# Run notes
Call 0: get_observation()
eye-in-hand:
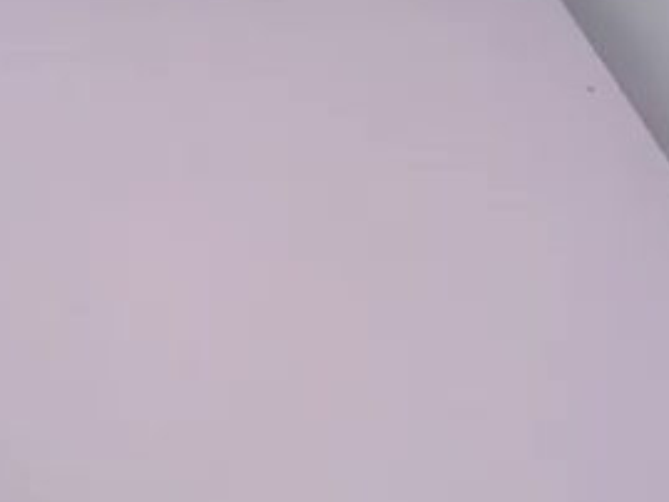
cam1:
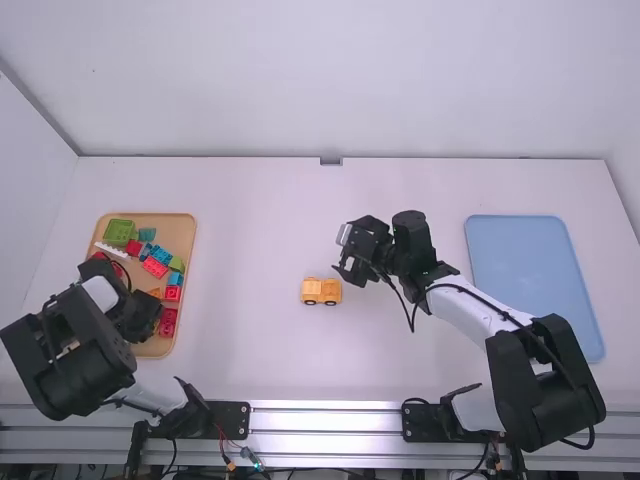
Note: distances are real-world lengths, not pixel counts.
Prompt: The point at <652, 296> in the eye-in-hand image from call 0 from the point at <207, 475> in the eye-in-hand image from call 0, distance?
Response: 214 mm

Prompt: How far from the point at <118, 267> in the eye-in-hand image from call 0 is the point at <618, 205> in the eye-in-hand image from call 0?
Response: 229 mm

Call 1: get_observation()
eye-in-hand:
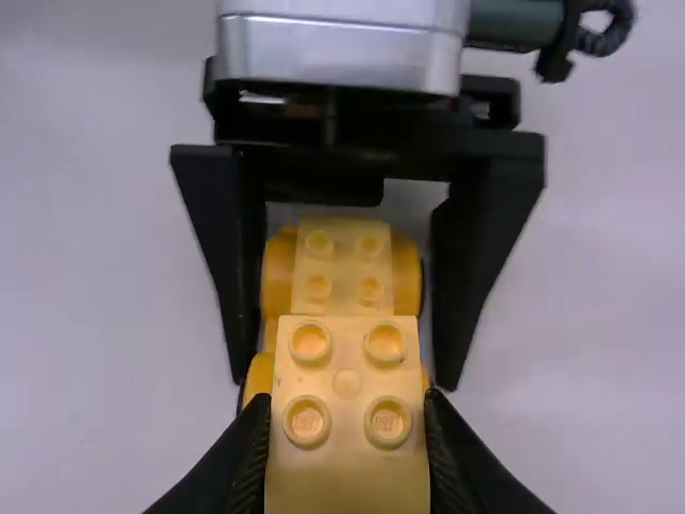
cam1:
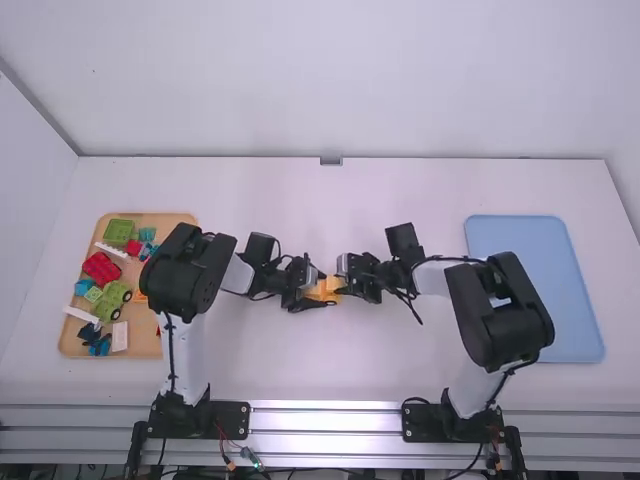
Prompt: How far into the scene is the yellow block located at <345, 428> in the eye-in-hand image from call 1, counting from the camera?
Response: 85 mm

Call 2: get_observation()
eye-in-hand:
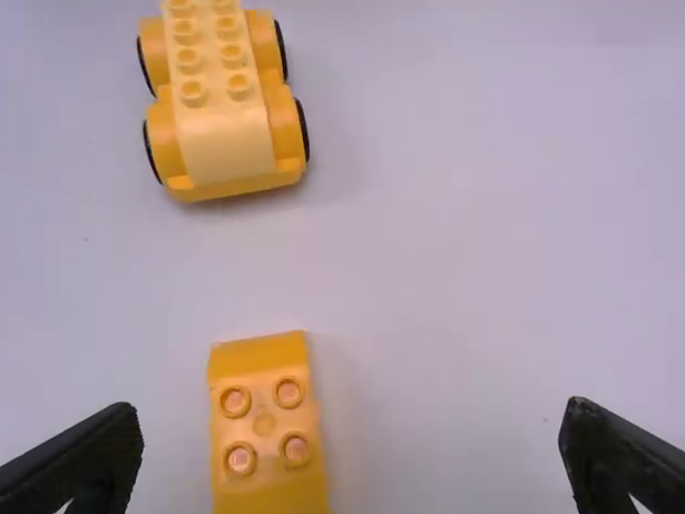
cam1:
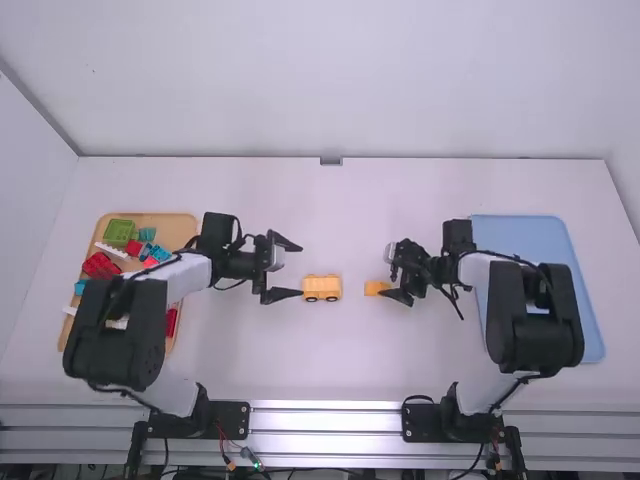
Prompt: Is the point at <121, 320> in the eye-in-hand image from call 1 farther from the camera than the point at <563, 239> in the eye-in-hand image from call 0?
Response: no

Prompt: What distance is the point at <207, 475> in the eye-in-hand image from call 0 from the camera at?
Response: 270 mm

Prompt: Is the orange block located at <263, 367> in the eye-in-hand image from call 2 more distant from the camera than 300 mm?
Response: no

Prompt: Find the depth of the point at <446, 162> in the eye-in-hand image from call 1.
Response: 134 mm

